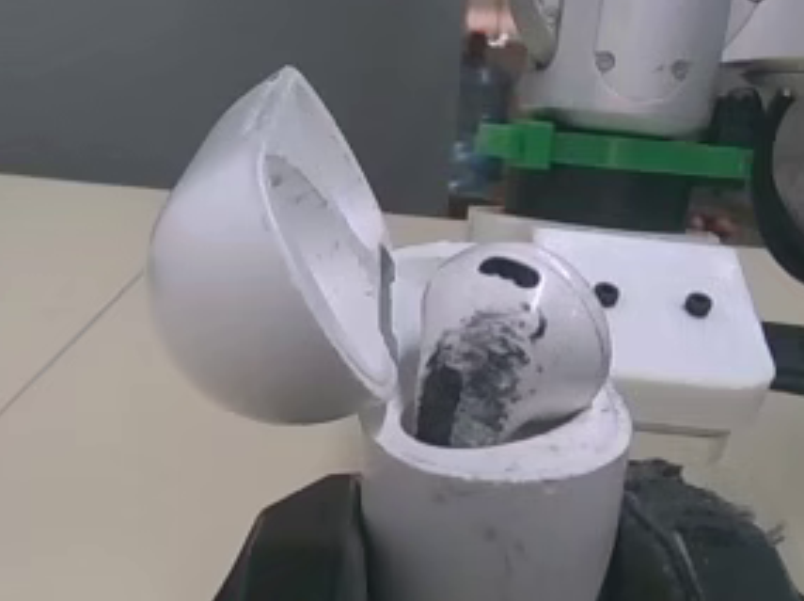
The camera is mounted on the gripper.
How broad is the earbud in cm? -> roughly 1.4 centimetres
